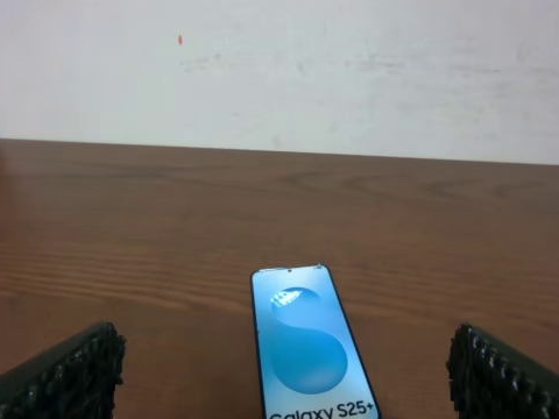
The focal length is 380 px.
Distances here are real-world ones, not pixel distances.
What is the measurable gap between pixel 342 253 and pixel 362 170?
0.20 meters

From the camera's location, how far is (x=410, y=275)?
0.36 metres

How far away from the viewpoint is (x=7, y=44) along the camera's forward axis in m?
0.58

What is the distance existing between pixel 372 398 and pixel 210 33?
0.50 m

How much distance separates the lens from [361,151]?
23.88 inches

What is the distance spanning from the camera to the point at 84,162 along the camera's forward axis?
0.58m

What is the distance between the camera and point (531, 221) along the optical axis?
44.9 centimetres

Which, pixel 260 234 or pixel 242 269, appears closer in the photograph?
pixel 242 269

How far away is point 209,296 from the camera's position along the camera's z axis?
34.2 cm

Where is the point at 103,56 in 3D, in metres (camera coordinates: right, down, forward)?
(-0.265, -0.230, 0.571)

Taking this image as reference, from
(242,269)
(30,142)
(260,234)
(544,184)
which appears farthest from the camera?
(30,142)

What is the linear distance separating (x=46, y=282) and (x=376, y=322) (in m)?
0.30

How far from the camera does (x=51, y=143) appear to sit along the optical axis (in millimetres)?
639

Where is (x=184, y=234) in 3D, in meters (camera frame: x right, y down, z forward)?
(-0.104, 0.028, 0.421)

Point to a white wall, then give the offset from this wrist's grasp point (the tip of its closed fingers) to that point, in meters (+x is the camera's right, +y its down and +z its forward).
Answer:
(298, 70), offset (0.027, -0.237, 0.457)

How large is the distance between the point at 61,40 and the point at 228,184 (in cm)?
33.9

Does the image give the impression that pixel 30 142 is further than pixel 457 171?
Yes

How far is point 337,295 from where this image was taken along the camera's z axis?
330mm
